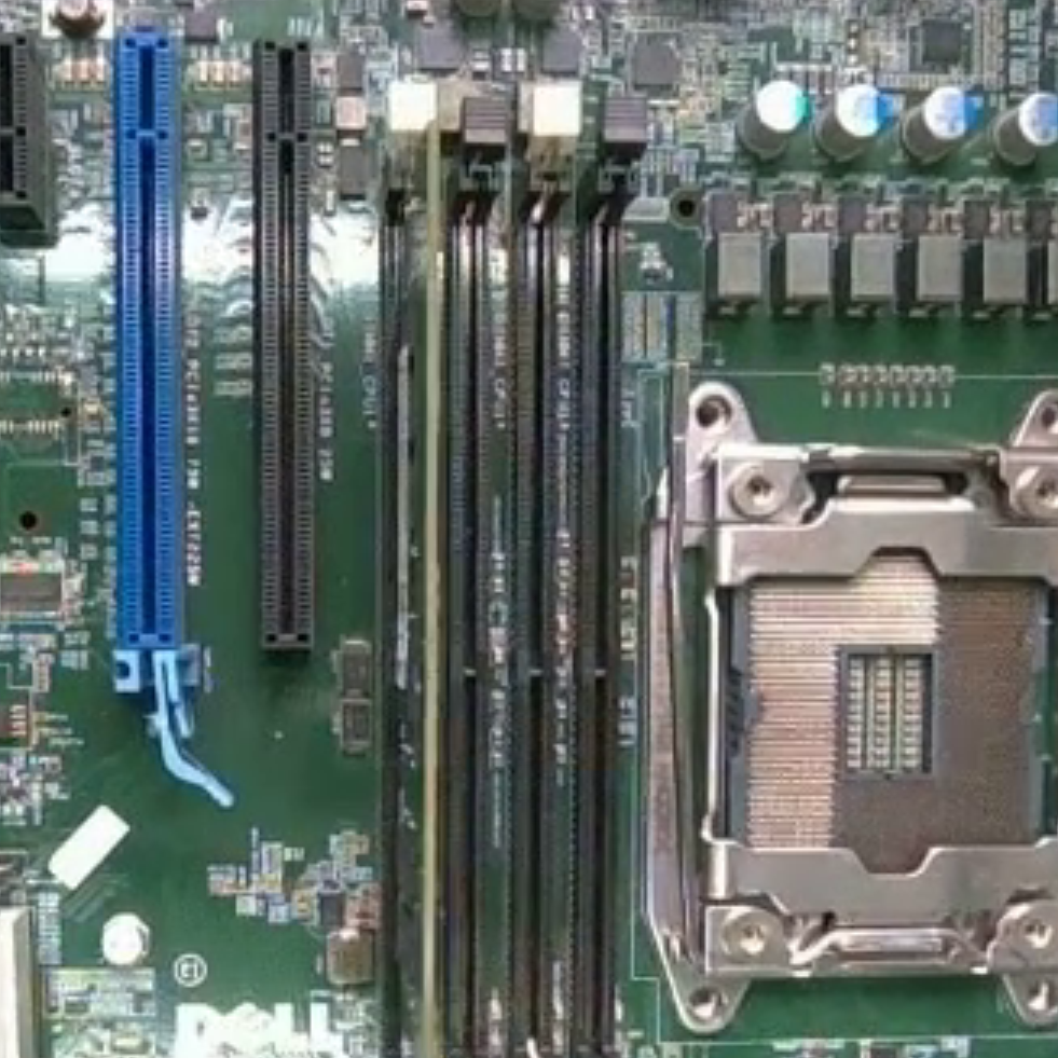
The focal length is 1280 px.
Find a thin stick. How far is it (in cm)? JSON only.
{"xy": [431, 538], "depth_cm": 19.8}
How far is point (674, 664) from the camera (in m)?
0.200
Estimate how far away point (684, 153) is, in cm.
19.9
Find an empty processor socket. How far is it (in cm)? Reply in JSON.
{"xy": [878, 697], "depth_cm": 20.2}
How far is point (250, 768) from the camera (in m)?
0.201
